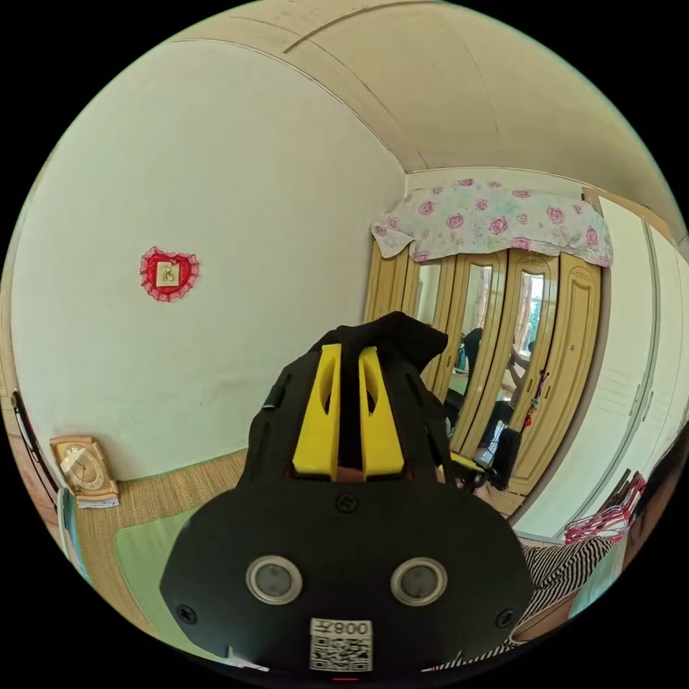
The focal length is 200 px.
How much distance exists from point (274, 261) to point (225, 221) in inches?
12.81

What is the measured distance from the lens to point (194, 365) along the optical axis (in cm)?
77.1

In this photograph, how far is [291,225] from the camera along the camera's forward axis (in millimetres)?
922

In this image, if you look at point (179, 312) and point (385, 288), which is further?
point (385, 288)

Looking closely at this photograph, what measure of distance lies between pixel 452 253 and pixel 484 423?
117.5 centimetres

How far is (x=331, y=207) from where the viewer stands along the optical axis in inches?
41.51

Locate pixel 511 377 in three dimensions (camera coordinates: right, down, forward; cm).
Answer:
(104.7, 16.0, 105.2)

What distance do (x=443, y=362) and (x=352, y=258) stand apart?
962 mm

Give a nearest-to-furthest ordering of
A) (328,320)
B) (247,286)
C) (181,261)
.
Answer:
(181,261), (247,286), (328,320)

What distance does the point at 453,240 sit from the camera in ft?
3.687

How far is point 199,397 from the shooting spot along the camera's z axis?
82.1 centimetres

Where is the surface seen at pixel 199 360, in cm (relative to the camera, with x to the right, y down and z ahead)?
(-69.3, 3.8, 78.4)

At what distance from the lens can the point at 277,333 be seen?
1.086 metres

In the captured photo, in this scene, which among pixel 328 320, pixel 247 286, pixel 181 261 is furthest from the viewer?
pixel 328 320

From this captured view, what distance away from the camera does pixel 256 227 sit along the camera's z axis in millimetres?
784

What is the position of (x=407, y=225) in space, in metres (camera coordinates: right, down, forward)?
(0.452, -0.988, 1.359)

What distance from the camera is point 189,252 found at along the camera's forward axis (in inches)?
23.70

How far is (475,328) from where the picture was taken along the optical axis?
117.0 centimetres

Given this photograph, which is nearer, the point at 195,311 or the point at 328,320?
the point at 195,311

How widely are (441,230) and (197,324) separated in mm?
1568

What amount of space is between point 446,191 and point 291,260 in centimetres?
130.0

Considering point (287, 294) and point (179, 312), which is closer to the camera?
point (179, 312)

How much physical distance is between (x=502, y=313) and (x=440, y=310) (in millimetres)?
411
